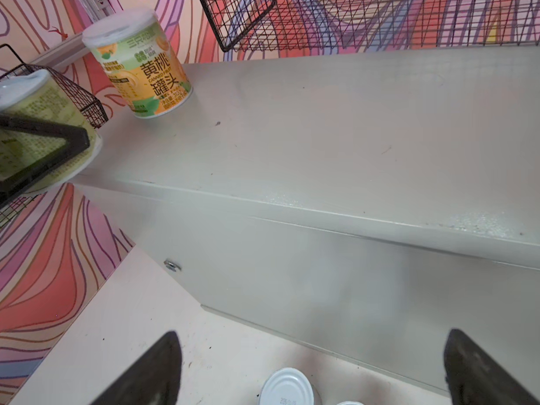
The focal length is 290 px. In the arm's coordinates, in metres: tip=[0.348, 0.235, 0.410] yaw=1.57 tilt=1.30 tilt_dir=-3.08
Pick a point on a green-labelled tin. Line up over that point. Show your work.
Green-labelled tin: pixel (41, 99)
Where the gripper would land: (329, 389)
Gap right in the image ≈ -0.205 m
Gap up in the image ≈ 0.178 m
Image right, in the arm's axes = (cos(yaw), sin(yaw)) = (cos(1.57), sin(1.57)) = (0.001, 1.000)
Image up, in the arm's axes = (-sin(yaw), cos(yaw)) = (-1.000, 0.001)
Move = gap right × image right + gap up × image up = -0.205 × (0.001, 1.000) + 0.178 × (-1.000, 0.001) = (-0.178, -0.205) m
Goal = tip + move = (0.348, 0.235) + (-0.178, -0.205) = (0.170, 0.030) m
Length of the move = √((-0.178)² + (-0.205)²) = 0.271 m
Lined up to begin with (within 0.02 m)? 0.271 ≥ 0.02, so no
